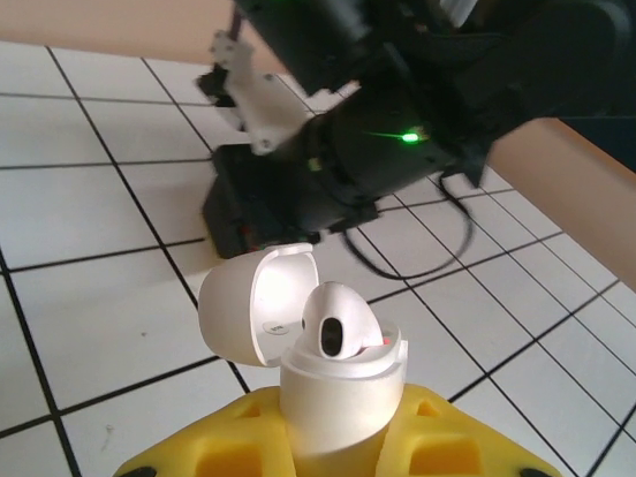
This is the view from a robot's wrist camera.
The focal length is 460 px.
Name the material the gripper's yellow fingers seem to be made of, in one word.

Plastic

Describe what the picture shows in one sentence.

A gripper with yellow fingers holds an open white earbud case with an earbud in it, above a white tiled surface with a blurry black robot arm behind.

How far is the white charging case seen at (337, 393) from me, looking through this camera?

70 millimeters.

